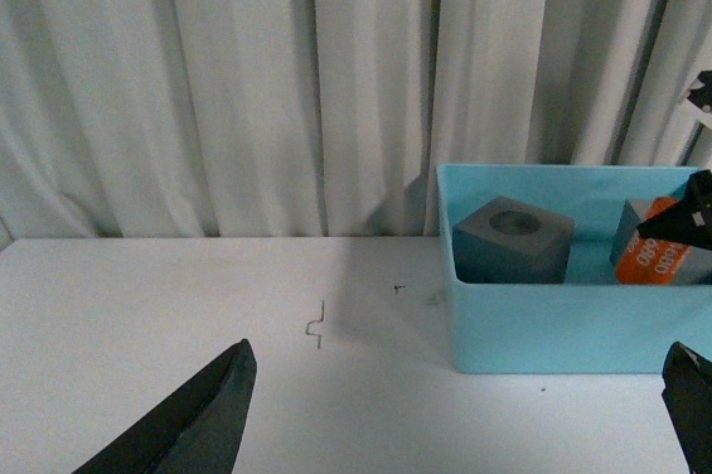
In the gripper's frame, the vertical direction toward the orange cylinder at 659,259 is down.
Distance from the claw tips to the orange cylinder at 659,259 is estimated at 42.0 cm.
